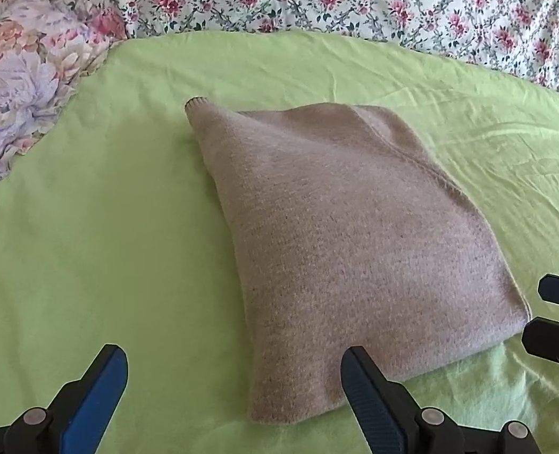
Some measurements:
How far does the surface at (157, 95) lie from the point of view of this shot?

Approximately 17.4 inches.

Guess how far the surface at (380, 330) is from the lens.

Approximately 7.4 inches.

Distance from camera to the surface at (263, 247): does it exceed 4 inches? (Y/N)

Y.

